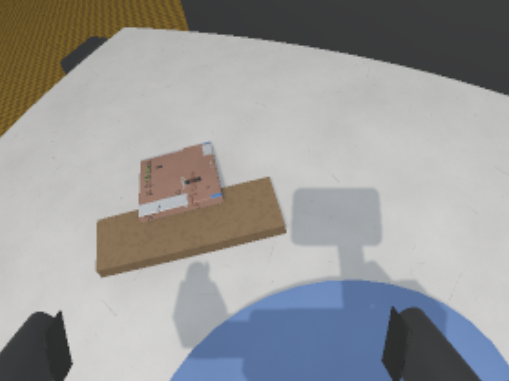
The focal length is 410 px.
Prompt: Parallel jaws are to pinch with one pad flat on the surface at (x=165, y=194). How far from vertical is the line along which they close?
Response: 10°

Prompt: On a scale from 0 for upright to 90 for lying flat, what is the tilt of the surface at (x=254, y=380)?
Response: 69°

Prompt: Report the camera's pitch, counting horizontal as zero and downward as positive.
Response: 49°

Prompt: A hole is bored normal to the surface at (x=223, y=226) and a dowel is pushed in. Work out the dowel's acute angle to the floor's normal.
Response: 0°

